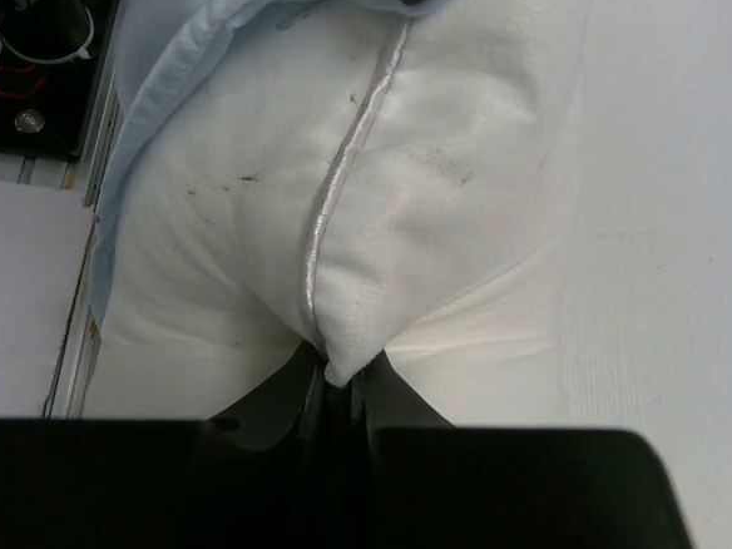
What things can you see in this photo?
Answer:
A white pillow-like item, light blue fabric, a black gripper, a metal rail, a white surface and part of a black object in the corner.
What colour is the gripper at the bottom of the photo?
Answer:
The gripper is black.
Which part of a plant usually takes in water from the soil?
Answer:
The roots
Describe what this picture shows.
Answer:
A black gripper is pinching a soft white pillow-like item with a raised seam, with light blue fabric at its upper end, on a white surface.
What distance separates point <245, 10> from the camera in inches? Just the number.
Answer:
4.7
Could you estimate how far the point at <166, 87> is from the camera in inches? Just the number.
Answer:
5.2
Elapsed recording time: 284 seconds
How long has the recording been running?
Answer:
It has been running for 284 seconds.
